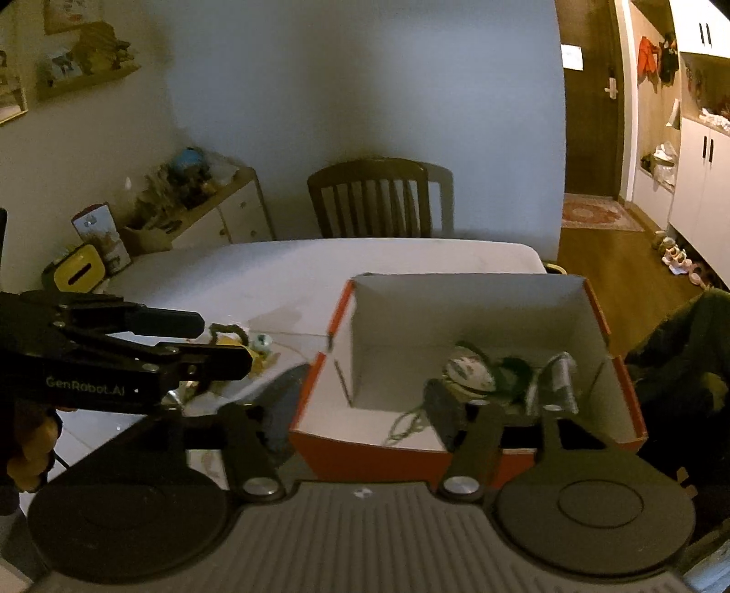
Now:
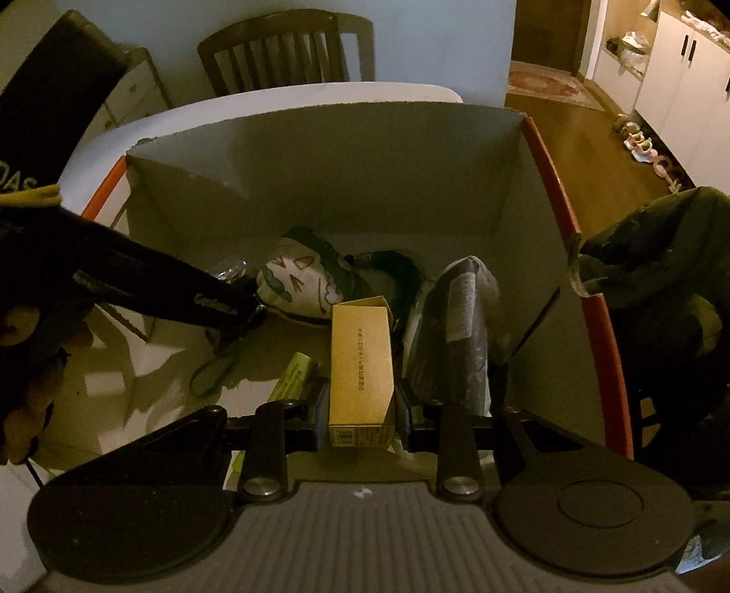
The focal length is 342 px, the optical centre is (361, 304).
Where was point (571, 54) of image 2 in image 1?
[612, 176]
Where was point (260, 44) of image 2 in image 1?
[361, 185]
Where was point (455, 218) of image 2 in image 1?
[546, 338]
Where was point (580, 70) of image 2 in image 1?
[620, 193]
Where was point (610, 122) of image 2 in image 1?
[649, 241]
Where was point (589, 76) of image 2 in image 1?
[628, 198]
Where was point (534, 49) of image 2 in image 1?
[579, 177]
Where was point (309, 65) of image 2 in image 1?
[401, 205]
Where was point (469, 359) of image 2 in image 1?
[566, 396]
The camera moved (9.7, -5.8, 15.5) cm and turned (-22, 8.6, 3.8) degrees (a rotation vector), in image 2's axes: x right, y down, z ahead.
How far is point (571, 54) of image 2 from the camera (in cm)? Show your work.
Match in image 1: (612, 176)
Lens distortion: too large to triangulate
Estimated depth ≈ 169.6 cm
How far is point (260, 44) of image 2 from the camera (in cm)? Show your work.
Match in image 1: (361, 185)
Lens distortion: too large to triangulate
Estimated depth ≈ 77.7 cm
